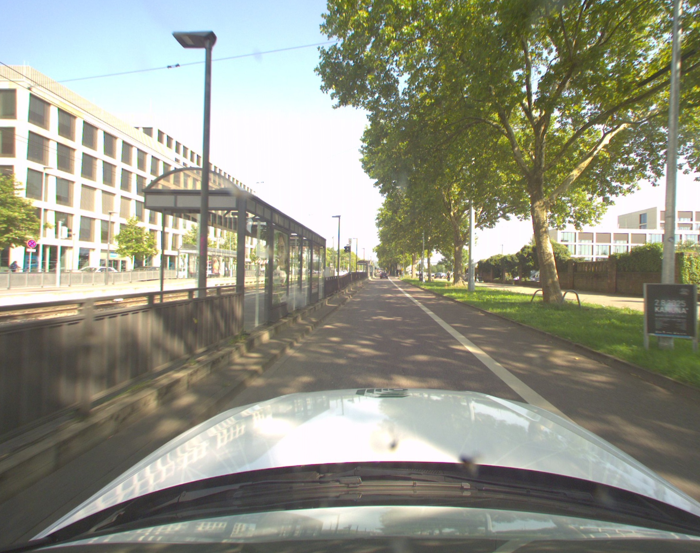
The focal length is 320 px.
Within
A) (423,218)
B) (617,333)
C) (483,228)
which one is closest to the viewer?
(617,333)

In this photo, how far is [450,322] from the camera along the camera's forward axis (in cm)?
888

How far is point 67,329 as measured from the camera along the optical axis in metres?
5.90

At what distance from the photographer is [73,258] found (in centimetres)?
3959

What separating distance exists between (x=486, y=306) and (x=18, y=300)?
55.9ft

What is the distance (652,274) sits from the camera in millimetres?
16998

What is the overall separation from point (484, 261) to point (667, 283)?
43086 millimetres

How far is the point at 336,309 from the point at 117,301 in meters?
9.09

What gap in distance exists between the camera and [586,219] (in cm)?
2377

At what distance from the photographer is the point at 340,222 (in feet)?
65.4

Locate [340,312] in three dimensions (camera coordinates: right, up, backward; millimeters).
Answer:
(-294, -1304, -11968)

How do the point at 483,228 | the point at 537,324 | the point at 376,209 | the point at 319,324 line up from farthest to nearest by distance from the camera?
1. the point at 376,209
2. the point at 483,228
3. the point at 319,324
4. the point at 537,324

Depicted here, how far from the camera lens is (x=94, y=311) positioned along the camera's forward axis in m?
8.10

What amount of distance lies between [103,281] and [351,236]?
56.7 feet

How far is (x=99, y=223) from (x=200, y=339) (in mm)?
48989

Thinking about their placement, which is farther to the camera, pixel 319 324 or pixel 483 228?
pixel 483 228

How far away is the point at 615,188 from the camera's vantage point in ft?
55.0

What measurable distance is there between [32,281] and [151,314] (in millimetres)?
15085

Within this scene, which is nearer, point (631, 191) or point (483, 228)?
point (631, 191)

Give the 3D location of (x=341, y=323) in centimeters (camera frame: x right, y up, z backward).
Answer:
(-19, -132, -915)

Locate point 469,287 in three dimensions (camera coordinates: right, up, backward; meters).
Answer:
(9.09, -0.84, -23.40)

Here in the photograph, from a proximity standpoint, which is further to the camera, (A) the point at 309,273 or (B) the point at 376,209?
(B) the point at 376,209

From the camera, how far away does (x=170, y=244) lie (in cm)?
5615
